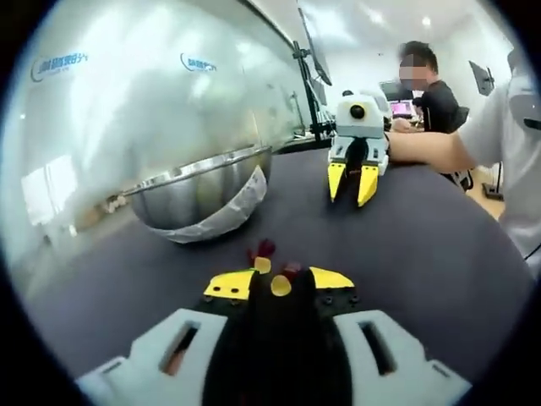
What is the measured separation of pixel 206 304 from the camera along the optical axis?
0.220 feet

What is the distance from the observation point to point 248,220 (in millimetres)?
245

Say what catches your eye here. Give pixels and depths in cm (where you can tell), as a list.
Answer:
- bowl (202, 190): 13.4 cm
- frosted glass wall (152, 84)
- table (351, 186): 27.3 cm
- dark tabletop (423, 246): 11.3 cm
- white sleeve (484, 132)
- white label (229, 212): 15.9 cm

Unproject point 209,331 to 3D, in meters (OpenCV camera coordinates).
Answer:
(-0.025, 0.050, 0.049)

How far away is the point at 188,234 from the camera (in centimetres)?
15.4

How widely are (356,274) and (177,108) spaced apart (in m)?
0.77

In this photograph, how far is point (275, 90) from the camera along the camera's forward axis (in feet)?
4.71

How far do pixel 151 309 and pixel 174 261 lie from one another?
0.07 meters

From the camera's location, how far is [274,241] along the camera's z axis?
184 millimetres

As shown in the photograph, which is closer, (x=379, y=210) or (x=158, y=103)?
(x=379, y=210)

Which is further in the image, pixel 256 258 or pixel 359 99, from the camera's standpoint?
pixel 359 99

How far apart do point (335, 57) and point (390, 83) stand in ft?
4.10

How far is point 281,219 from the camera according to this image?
228 millimetres

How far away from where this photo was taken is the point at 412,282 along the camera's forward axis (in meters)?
0.09

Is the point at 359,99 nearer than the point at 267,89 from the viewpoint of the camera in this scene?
Yes

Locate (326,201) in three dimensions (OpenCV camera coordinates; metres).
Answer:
(0.072, 0.006, 0.247)

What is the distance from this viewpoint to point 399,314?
71mm

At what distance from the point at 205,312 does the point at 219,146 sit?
2.828 ft
